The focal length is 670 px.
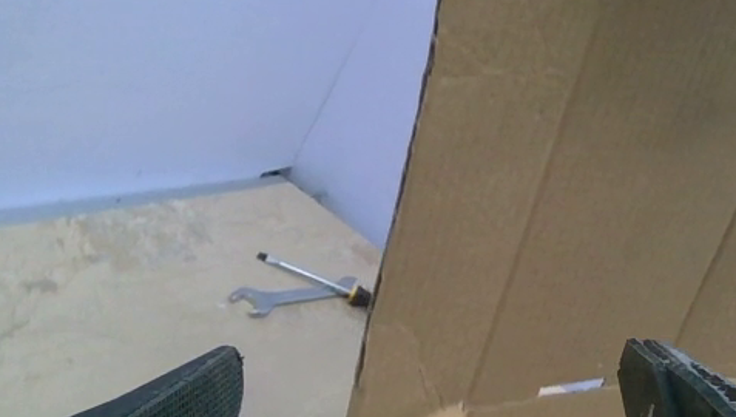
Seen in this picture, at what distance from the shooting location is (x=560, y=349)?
0.209 meters

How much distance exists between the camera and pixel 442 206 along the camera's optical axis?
0.544 ft

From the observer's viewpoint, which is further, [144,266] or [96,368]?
[144,266]

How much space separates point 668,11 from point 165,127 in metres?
0.610

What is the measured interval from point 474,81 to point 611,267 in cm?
8.5

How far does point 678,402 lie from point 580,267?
0.260 ft

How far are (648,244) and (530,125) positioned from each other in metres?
0.069

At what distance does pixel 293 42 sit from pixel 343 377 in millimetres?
400

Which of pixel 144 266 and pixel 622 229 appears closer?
pixel 622 229

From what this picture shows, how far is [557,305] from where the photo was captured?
0.199 meters

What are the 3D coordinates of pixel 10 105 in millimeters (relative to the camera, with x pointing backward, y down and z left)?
(-556, -77, 268)

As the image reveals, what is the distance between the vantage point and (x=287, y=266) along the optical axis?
694mm

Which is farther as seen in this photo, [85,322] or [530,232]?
[85,322]

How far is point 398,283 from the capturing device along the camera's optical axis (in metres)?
0.171

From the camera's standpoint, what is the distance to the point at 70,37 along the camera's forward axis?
1.837ft

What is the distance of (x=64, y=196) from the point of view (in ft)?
2.126

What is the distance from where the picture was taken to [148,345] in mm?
515

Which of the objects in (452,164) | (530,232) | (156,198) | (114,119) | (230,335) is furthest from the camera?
(156,198)

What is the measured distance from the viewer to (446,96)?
15.2cm

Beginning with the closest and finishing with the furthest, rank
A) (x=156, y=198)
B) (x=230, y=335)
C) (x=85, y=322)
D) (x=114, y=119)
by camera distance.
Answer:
1. (x=85, y=322)
2. (x=230, y=335)
3. (x=114, y=119)
4. (x=156, y=198)

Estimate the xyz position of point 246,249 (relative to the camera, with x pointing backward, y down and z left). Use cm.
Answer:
(-69.5, 4.2, 11.9)

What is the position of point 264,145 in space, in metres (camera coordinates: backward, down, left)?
(-0.870, -0.077, 0.125)

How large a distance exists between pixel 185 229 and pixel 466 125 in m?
0.556
